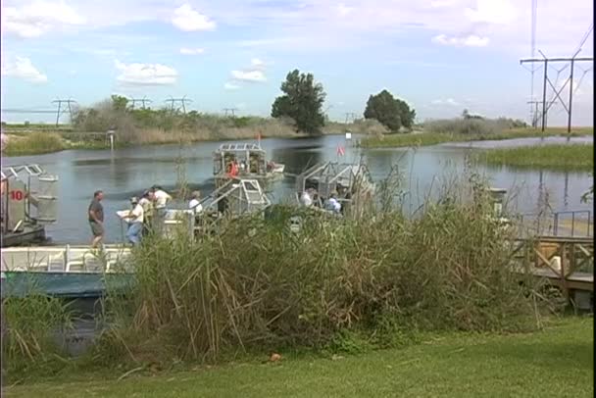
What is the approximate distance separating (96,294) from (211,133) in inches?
2391

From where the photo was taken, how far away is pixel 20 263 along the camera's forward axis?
1306 centimetres

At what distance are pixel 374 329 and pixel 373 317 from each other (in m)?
0.18

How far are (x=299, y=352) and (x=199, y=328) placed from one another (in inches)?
43.2

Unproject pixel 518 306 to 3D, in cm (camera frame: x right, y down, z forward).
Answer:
(272, 133, 1046)

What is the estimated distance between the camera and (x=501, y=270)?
10.4 meters

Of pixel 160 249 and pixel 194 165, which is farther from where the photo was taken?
pixel 194 165

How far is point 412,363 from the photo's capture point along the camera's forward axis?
770cm

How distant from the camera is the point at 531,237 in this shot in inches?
459

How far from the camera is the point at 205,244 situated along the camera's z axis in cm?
905

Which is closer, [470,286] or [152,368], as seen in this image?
[152,368]

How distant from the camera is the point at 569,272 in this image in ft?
43.9

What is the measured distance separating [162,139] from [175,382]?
57279mm

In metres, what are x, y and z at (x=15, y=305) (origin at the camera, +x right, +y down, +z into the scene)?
(-2.92, 1.10, 8.73)

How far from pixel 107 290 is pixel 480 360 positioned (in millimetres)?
4241

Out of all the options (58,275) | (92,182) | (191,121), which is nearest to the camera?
(58,275)

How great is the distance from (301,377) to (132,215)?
9070 mm

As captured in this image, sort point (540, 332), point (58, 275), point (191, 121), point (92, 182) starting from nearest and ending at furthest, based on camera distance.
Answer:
point (540, 332) → point (58, 275) → point (92, 182) → point (191, 121)

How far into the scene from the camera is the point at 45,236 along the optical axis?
1003 inches

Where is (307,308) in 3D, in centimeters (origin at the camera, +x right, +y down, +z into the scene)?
(10, 117, 904)

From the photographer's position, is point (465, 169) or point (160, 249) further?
point (465, 169)

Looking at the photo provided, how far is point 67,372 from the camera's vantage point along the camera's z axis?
871 cm

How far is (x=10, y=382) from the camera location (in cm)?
760
